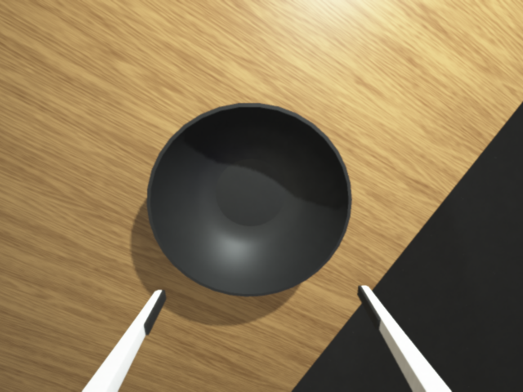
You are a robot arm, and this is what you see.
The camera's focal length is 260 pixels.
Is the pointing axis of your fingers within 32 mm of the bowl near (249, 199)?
yep
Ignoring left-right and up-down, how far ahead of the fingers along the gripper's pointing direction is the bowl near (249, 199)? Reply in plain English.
Along where the gripper points, the separation between its tips and the bowl near (249, 199) is 165 mm.
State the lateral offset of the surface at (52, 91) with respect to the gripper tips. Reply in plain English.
The lateral move that lines the hand up with the surface at (52, 91) is 195 mm left.
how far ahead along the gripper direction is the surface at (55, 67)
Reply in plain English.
In the gripper's forward direction, the gap from the tips to the surface at (55, 67) measures 166 mm.
